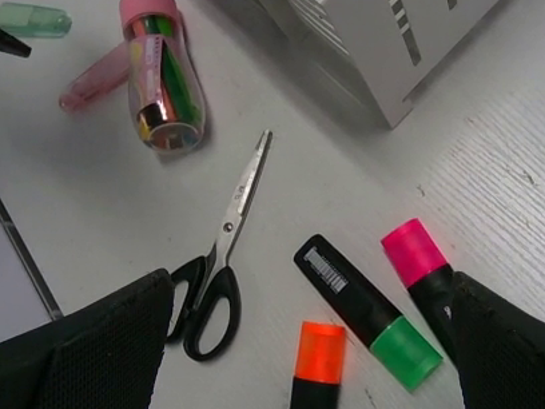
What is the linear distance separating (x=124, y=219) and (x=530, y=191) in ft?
0.922

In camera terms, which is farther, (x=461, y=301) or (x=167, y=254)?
(x=167, y=254)

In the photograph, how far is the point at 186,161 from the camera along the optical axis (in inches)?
15.37

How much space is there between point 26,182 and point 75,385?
0.400m

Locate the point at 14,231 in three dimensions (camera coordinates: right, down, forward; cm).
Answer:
(-20.8, 2.3, 44.7)

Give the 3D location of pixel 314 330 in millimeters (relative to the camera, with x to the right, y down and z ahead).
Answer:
(25, 74, 302)

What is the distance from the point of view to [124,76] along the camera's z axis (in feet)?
1.438

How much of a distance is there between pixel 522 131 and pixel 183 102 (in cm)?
21.7

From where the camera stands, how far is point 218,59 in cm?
40.2

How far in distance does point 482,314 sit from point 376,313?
17.6 centimetres

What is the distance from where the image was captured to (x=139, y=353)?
129 mm

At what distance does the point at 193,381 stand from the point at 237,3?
277 millimetres

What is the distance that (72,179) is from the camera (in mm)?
434

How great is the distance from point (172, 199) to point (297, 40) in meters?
0.144

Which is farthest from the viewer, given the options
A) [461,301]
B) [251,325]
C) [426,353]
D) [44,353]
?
[251,325]

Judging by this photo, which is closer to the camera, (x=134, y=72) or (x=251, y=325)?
(x=251, y=325)

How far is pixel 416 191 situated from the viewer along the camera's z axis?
1.015 ft

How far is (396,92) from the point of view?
29.8 centimetres

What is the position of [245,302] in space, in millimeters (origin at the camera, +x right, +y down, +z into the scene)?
(-17, 63, 340)

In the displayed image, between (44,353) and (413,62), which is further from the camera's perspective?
(413,62)

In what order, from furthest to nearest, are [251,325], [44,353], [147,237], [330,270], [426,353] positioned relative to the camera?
1. [147,237]
2. [251,325]
3. [330,270]
4. [426,353]
5. [44,353]

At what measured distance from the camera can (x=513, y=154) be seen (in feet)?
0.951

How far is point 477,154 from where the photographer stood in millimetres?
299
